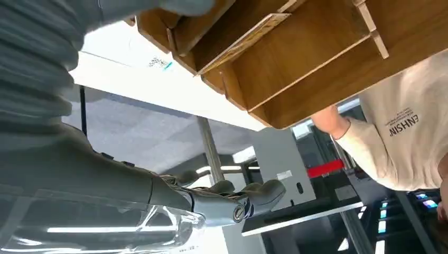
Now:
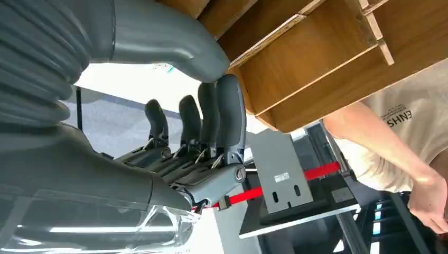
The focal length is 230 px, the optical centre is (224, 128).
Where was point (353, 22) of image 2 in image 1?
[346, 13]
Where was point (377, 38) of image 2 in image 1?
[370, 29]
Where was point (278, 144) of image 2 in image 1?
[281, 142]
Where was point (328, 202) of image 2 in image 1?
[331, 200]
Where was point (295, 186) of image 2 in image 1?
[298, 183]
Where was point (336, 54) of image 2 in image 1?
[329, 47]
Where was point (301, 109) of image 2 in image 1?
[296, 105]
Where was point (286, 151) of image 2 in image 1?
[289, 149]
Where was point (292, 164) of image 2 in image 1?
[295, 162]
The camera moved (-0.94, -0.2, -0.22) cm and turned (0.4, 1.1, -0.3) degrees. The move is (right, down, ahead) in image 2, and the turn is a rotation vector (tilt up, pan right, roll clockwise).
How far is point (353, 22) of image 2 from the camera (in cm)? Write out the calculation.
In image 1: (346, 13)
Lens distortion: small
With the camera's turn undone = (346, 13) rotated by (-0.4, -1.1, 0.3) degrees = (341, 17)
Shift in x = 341 - 353 = -12 px
Pixels from centre = 341 - 224 = 117 px
Depth = (focal length * move right - pixels from centre * move ahead) / shift = (230 * (-0.94) - 117 * (-0.22)) / (-12) = (-216.2 - (-25.74)) / (-12) = -190.46 / (-12) = 15.9 cm
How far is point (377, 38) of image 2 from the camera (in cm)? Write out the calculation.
In image 1: (370, 29)
Lens distortion: small
With the camera's turn undone = (370, 29) rotated by (-0.4, -1.1, 0.3) degrees = (364, 33)
Shift in x = 364 - 377 = -13 px
Pixels from centre = 364 - 224 = 140 px
Depth = (focal length * move right - pixels from centre * move ahead) / shift = (230 * (-0.94) - 140 * (-0.22)) / (-13) = (-216.2 - (-30.8)) / (-13) = -185.4 / (-13) = 14.3 cm
